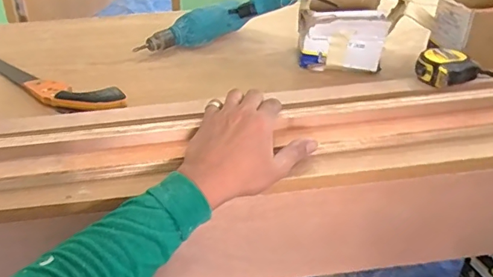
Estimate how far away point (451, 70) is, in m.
0.64
